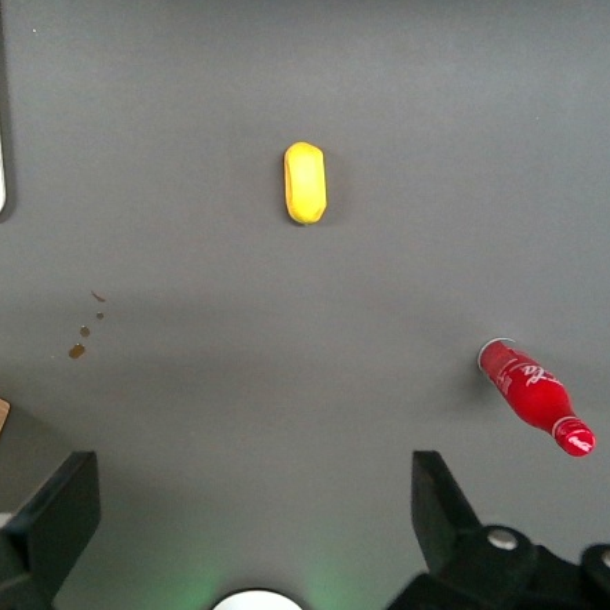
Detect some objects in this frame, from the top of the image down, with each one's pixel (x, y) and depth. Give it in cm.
yellow block: [304, 163], 52.7 cm
red coca-cola bottle: [533, 392], 49.7 cm

